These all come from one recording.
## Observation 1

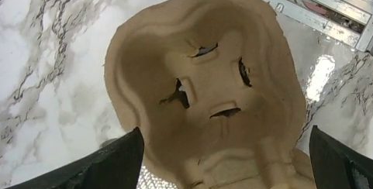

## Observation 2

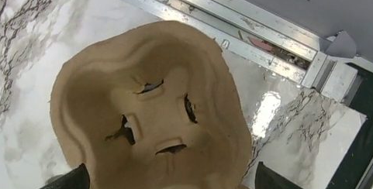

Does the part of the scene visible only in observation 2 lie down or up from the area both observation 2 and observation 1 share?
up
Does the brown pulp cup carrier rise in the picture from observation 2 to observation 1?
yes
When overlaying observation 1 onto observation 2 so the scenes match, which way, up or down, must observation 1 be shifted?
down
